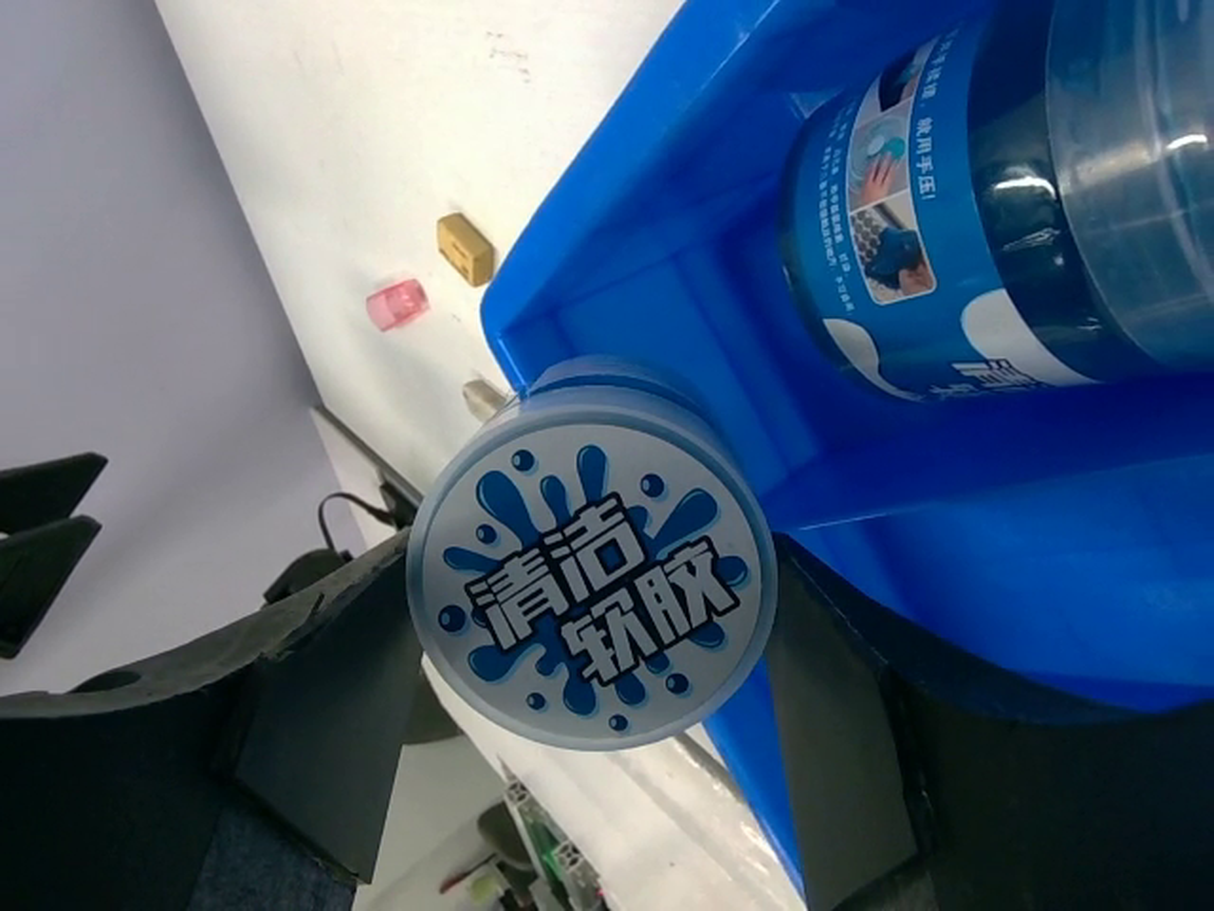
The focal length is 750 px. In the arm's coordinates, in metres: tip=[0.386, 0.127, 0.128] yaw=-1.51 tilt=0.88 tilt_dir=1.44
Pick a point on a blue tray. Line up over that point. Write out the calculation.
Blue tray: pixel (1034, 526)
Where the gripper would land: (913, 348)
Offset right in the image ≈ 0.047 m
Offset up in the image ≈ -0.032 m
Image right, in the arm's axes = (cos(yaw), sin(yaw)) = (cos(-1.51), sin(-1.51)) = (0.061, -0.998)
Image up, in the arm's axes = (-sin(yaw), cos(yaw)) = (0.998, 0.061)
Move = offset right × image right + offset up × image up = 0.047 × (0.061, -0.998) + (-0.032) × (0.998, 0.061) = (-0.029, -0.049) m
New position = tip + move = (0.386, 0.127) + (-0.029, -0.049) = (0.357, 0.078) m
Length of the move = √((-0.029)² + (-0.049)²) = 0.057 m
Lined up to begin with (within 0.02 m)? 0.057 ≥ 0.02, so no
